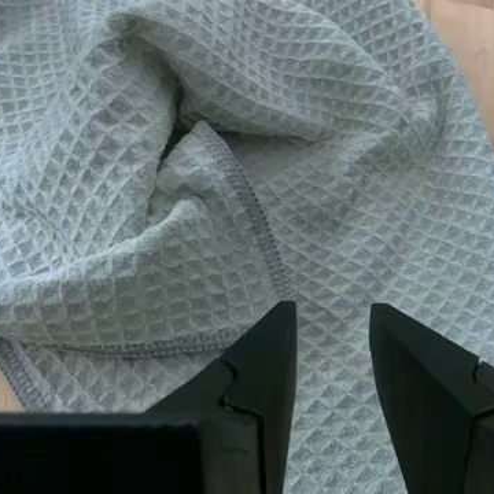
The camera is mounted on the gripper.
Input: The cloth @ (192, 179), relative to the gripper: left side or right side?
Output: Left.
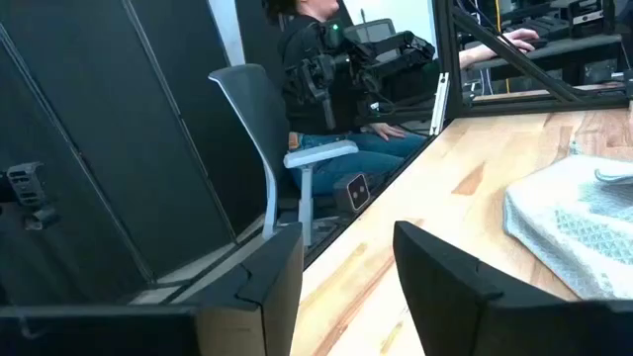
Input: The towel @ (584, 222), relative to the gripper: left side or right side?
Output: Right.
